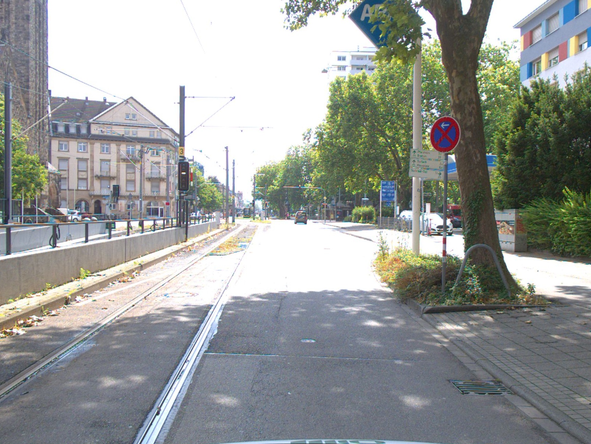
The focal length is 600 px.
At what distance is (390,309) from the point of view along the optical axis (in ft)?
32.4

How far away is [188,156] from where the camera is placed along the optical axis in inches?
1112

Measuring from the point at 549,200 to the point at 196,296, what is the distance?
14848mm

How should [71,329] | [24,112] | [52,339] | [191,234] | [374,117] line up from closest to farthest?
1. [52,339]
2. [71,329]
3. [191,234]
4. [374,117]
5. [24,112]

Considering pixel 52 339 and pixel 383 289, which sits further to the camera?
pixel 383 289

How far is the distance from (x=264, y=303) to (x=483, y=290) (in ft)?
12.0

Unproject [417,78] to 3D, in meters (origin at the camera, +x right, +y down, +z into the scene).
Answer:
(3.50, -3.89, 16.94)

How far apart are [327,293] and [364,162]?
61013 mm

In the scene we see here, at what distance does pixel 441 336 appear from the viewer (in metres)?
7.81

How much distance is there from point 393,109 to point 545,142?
4857cm

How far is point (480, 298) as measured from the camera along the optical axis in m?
9.64

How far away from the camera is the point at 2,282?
8646mm

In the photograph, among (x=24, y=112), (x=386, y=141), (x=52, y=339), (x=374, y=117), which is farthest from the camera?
(x=24, y=112)

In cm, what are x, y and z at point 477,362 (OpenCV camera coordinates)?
(198, 146, 647)

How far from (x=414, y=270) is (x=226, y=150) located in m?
48.1

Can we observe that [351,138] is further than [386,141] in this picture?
No

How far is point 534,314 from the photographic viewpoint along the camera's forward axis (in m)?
8.70

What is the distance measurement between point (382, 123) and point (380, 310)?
6026 centimetres

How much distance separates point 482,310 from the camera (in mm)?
9137

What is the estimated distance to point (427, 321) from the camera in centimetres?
882

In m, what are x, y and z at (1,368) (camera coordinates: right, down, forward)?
(-2.85, 1.35, 5.85)

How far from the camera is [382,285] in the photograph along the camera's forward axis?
13109 mm

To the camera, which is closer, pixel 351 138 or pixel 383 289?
pixel 383 289
